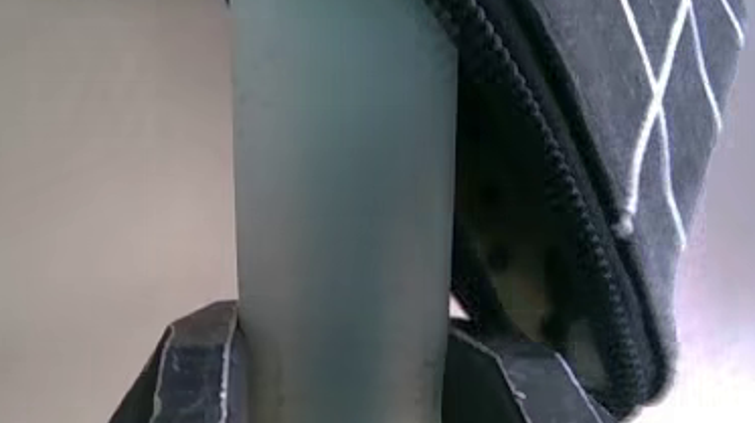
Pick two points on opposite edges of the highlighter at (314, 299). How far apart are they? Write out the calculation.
Physical size ≈ 2.3 cm
Edge pixels: (240, 301), (448, 296)
Size in pixels = √((448 - 240)² + (301 - 296)²) = 208 px
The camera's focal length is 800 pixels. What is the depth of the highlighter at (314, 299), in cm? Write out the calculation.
Distance = focal length · physical size / size in pixels = 800 · 2.3 / 208 = 8.8 cm
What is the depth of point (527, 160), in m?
0.091
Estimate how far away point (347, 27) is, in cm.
8.0
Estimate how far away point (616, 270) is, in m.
0.097
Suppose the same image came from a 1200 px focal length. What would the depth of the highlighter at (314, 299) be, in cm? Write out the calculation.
Distance = focal length · physical size / size in pixels = 1200 · 2.3 / 208 = 13.3 cm
